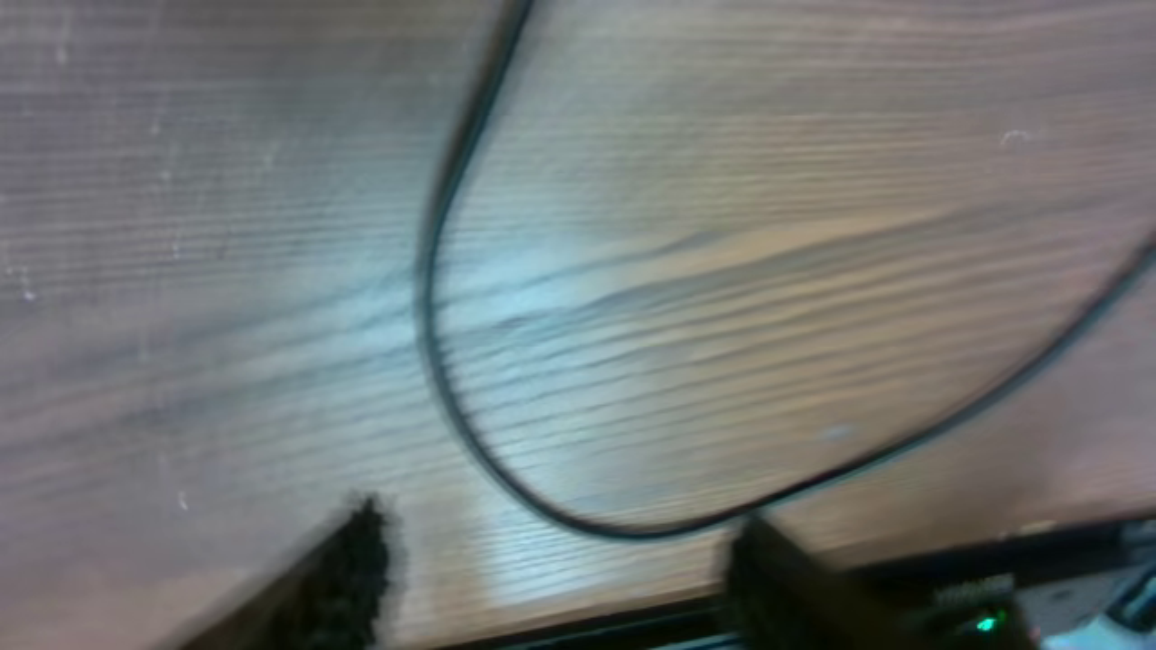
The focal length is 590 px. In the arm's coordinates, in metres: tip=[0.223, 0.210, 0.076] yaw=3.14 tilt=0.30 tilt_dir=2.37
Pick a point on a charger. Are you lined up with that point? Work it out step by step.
Charger: at (428, 309)
Spot straight below the gripper: (506, 269)
Error right in the image ≈ -0.022 m
Error up in the image ≈ -0.011 m
Image right, in the arm's axes = (cos(yaw), sin(yaw)) = (cos(3.14), sin(3.14)) = (-1.000, 0.002)
Image up, in the arm's axes = (-sin(yaw), cos(yaw)) = (-0.002, -1.000)
Move = error right × image right + error up × image up = -0.022 × (-1.000, 0.002) + (-0.011) × (-0.002, -1.000) = (0.022, 0.011) m
Target = tip + move = (0.223, 0.210) + (0.022, 0.011) = (0.245, 0.221) m
Distance to move = √(0.022² + 0.011²) = 0.025 m
Lined up (within 0.02 m)? 0.025 ≥ 0.02, so no
